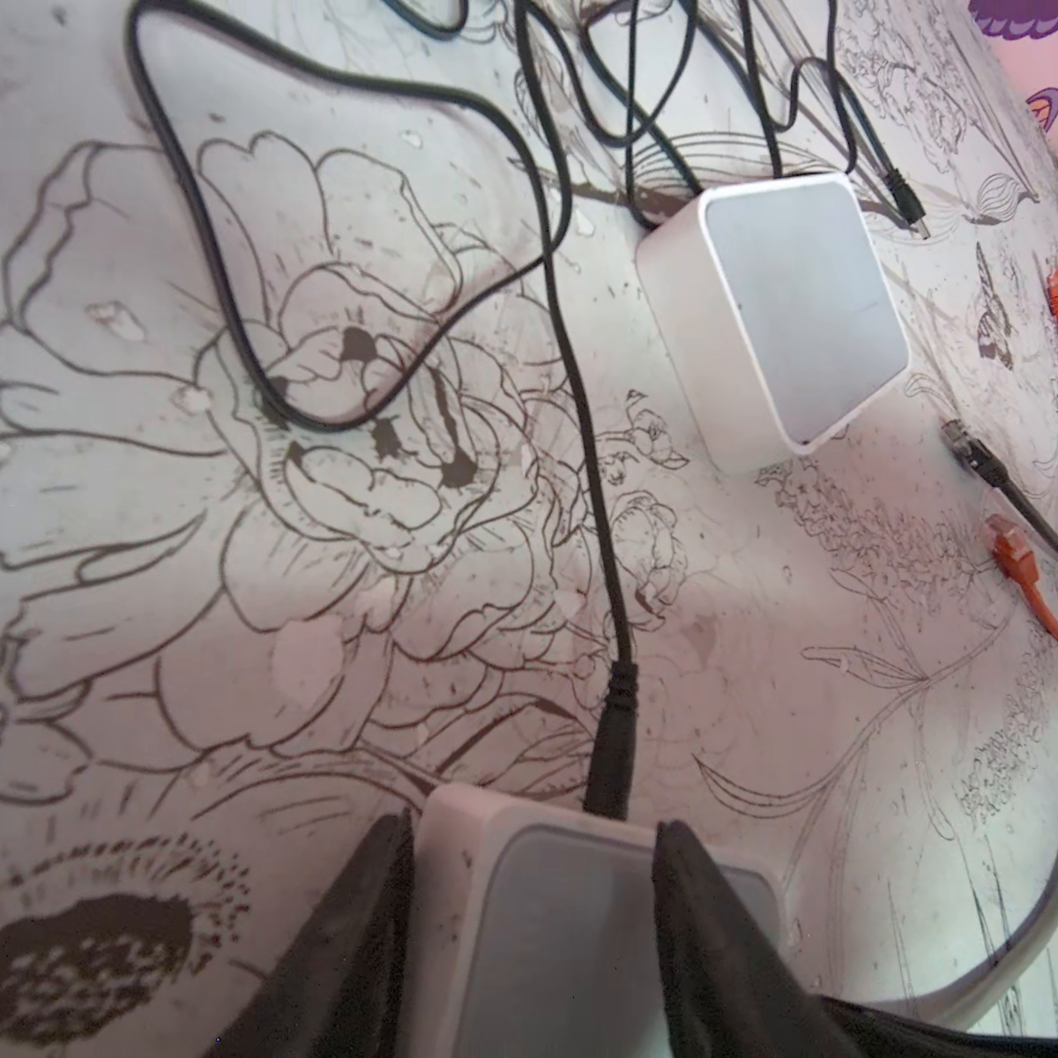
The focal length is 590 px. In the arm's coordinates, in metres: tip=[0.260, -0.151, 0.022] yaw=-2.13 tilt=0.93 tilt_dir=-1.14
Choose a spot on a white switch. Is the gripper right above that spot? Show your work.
White switch: pixel (563, 924)
Going straight down, the gripper lands at: (528, 860)
Offset right in the picture ≈ -0.001 m
Offset up in the picture ≈ -0.006 m
Picture right, in the arm's axes = (cos(yaw), sin(yaw)) = (cos(-2.13), sin(-2.13)) = (-0.531, -0.848)
Picture up, in the arm's axes = (-sin(yaw), cos(yaw)) = (0.848, -0.531)
Move = offset right · picture right + offset up · picture up = -0.001 · (-0.531, -0.848) + (-0.006) · (0.848, -0.531) = (-0.005, 0.004) m
Target = tip + move = (0.260, -0.151) + (-0.005, 0.004) = (0.255, -0.147) m
Distance to move = √((-0.005)² + 0.004²) = 0.006 m
Lined up (within 0.02 m)? 0.006 < 0.02, so yes
